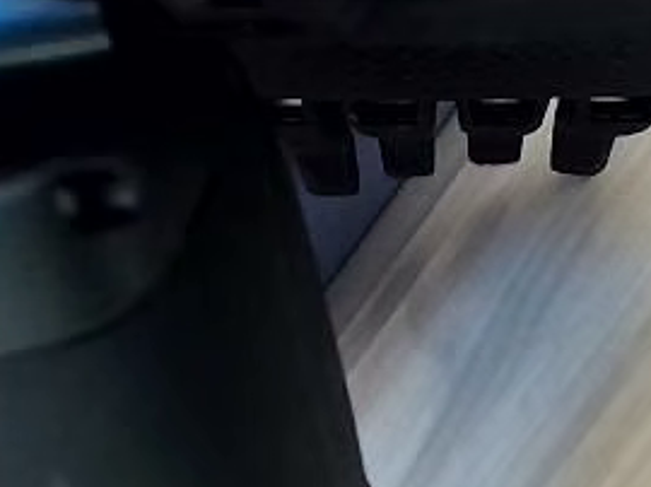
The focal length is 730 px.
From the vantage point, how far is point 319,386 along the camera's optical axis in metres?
0.066

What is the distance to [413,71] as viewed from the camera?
7.1 centimetres

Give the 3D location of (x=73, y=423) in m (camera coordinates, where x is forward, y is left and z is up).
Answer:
(0.055, 0.017, -0.013)

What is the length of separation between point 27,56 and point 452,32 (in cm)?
2.9

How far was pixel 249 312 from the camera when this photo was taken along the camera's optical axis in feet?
0.195

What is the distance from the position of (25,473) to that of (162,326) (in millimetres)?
14

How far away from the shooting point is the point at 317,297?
6.7 cm

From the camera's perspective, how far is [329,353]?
69mm

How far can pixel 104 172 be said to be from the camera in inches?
2.09

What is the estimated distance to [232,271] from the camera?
5.8 centimetres

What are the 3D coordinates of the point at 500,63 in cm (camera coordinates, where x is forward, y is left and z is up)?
(6.8, -1.6, 1.7)

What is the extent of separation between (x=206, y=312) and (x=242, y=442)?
11 millimetres

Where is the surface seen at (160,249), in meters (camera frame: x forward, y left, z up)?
(0.054, 0.011, -0.001)

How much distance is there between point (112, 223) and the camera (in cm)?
5.3

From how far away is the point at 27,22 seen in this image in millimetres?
54
